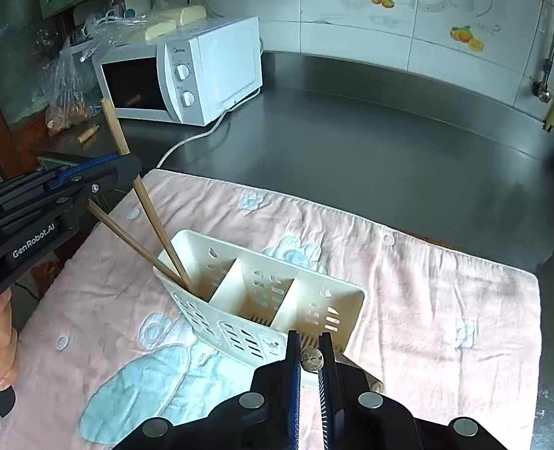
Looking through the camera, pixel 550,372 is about 28.4 cm away.
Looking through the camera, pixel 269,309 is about 32.5 cm away.
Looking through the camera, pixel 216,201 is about 55.1 cm away.
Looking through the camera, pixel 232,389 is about 32.4 cm away.
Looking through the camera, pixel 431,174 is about 60.2 cm away.
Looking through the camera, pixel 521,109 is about 63.9 cm away.
